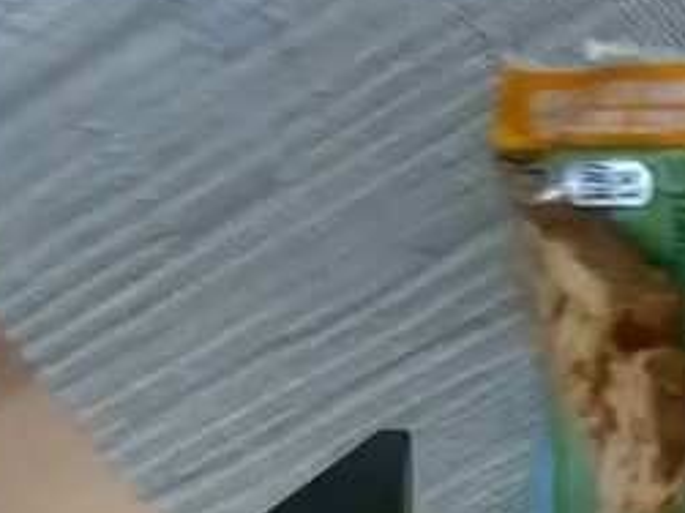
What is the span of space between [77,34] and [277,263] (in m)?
0.04

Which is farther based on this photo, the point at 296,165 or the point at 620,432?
the point at 296,165

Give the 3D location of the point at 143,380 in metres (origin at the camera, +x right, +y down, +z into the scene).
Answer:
(-0.033, 0.021, 0.156)

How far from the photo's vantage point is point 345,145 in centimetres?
13.9

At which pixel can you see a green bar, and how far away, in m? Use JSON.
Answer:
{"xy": [629, 413], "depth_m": 0.118}

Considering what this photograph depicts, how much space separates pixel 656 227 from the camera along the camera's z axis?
117 millimetres

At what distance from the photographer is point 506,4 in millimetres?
130

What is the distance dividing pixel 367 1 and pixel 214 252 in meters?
0.05

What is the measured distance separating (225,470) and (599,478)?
0.07 metres

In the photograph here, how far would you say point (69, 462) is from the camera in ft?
0.54

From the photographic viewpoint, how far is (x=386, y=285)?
5.70 inches

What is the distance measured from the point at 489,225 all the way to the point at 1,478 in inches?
3.90

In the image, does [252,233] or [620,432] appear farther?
[252,233]

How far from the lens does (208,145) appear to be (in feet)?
0.47

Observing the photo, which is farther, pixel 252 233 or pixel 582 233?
pixel 252 233

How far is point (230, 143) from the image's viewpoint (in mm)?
142

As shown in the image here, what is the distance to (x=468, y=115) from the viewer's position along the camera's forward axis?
0.14 meters

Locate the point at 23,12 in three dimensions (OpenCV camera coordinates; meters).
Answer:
(-0.045, -0.035, 0.140)
